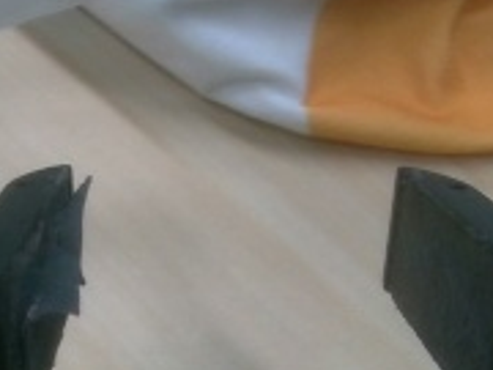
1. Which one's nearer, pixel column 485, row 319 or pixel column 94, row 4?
pixel column 485, row 319
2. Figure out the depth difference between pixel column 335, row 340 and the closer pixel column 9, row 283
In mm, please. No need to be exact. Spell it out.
ninety-two millimetres
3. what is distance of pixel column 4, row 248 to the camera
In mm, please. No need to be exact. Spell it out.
seventy millimetres
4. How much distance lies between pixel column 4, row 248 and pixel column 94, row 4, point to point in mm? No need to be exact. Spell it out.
one hundred twenty-six millimetres
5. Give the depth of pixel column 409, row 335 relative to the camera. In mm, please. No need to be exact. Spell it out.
one hundred sixty-one millimetres
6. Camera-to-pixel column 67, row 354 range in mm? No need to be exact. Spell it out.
one hundred forty-three millimetres
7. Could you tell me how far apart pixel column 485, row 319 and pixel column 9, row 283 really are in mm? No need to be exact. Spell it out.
fifty-eight millimetres
